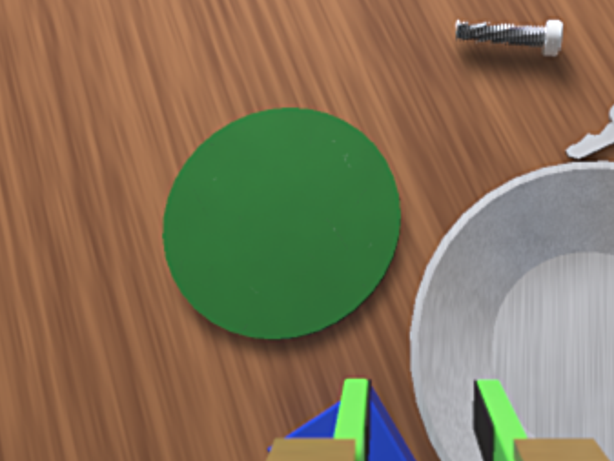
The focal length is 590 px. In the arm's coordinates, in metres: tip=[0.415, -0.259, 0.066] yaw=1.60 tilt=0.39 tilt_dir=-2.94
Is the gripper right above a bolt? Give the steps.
Bolt: pixel (516, 35)
Spot straight below the gripper: (423, 401)
Offset right in the picture: about 0.044 m
Offset up in the picture: about 0.158 m
Picture right, in the arm's axes = (cos(yaw), sin(yaw)) = (cos(1.60), sin(1.60)) = (-0.029, 1.000)
Picture up, in the arm's axes = (-sin(yaw), cos(yaw)) = (-1.000, -0.029)
Move = offset right * picture right + offset up * picture up = 0.044 * (-0.029, 1.000) + 0.158 * (-1.000, -0.029) = (-0.159, 0.039) m
Goal = tip + move = (0.415, -0.259) + (-0.159, 0.039) = (0.256, -0.220) m
Distance to move = sqrt((-0.159)^2 + 0.039^2) = 0.164 m
Lined up (within 0.02 m)? 0.164 >= 0.02, so no
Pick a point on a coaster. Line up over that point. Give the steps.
Coaster: pixel (281, 223)
Spot straight below the gripper: (423, 401)
Offset right in the picture: about -0.061 m
Offset up in the picture: about 0.073 m
Picture right, in the arm's axes = (cos(yaw), sin(yaw)) = (cos(1.60), sin(1.60)) = (-0.029, 1.000)
Picture up, in the arm's axes = (-sin(yaw), cos(yaw)) = (-1.000, -0.029)
Move = offset right * picture right + offset up * picture up = -0.061 * (-0.029, 1.000) + 0.073 * (-1.000, -0.029) = (-0.071, -0.063) m
Goal = tip + move = (0.415, -0.259) + (-0.071, -0.063) = (0.344, -0.322) m
Distance to move = sqrt((-0.071)^2 + (-0.063)^2) = 0.095 m
Already lined up (within 0.02 m)? 0.095 >= 0.02, so no
